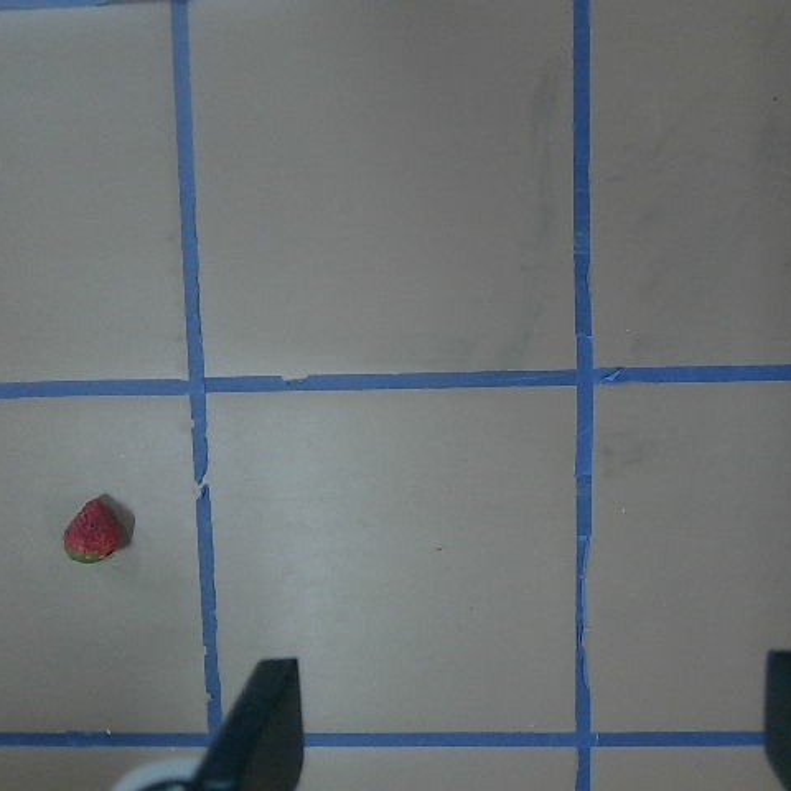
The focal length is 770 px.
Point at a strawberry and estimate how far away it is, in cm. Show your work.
Pixel: (93, 534)
Endpoints: (76, 517), (111, 552)
Apparent size = √((111 − 76)² + (552 − 517)²) = 49 px
Physical size ≈ 3.0 cm
Depth = focal length × physical size / apparent size = 770 × 3.0 / 49 = 47.1 cm
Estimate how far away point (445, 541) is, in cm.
48.7
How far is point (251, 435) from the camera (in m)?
0.484
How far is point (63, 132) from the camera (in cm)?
47.0
